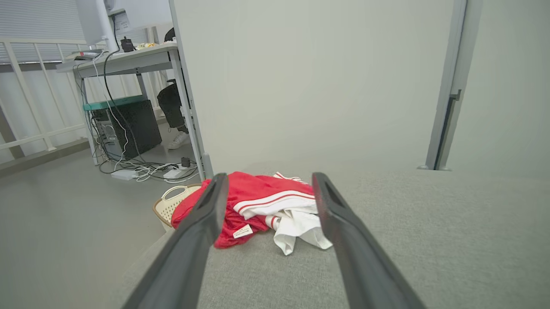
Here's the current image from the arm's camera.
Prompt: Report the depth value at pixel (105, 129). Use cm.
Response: 168.5 centimetres

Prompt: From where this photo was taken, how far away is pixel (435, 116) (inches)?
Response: 27.4 inches

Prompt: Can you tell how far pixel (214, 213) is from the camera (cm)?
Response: 8.2 centimetres

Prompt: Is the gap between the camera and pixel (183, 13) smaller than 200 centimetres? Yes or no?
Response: Yes

